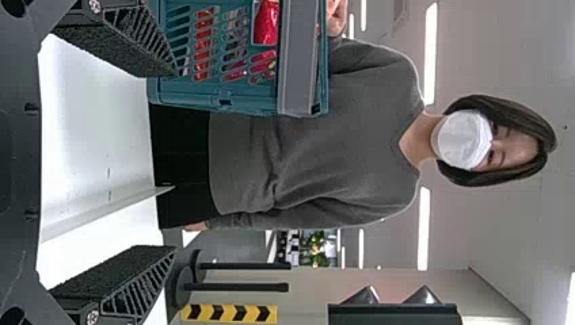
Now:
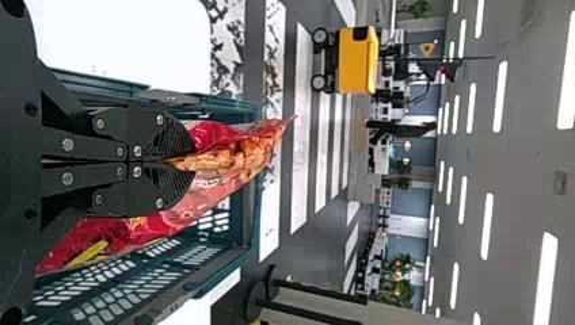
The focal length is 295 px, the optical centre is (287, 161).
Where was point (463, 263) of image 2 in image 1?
[366, 228]
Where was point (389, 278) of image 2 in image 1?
[307, 254]
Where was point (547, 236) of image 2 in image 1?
[422, 190]
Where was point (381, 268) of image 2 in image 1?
[299, 246]
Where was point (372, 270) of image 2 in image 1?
[291, 248]
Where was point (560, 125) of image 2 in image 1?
[425, 100]
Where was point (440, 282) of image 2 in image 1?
[349, 249]
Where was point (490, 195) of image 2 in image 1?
hidden
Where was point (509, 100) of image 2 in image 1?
hidden
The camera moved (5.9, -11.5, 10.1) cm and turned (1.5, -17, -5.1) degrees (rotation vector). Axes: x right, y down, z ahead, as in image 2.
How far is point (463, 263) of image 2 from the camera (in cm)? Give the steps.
In image 1: (366, 228)
Lens distortion: small
Corrected for the turn = (366, 228) rotated by (-1.5, 17, 5.1) degrees = (464, 258)
Disparity in y = 258 - 263 = -5 px, too small to triangulate
Depth by eye ≈ 685.9 cm
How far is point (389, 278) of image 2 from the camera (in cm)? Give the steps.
In image 1: (307, 254)
Lens distortion: small
Corrected for the turn = (307, 254) rotated by (-1.5, 17, 5.1) degrees = (390, 274)
Disparity in y = 274 - 278 = -4 px, too small to triangulate
Depth by eye ≈ 942.7 cm
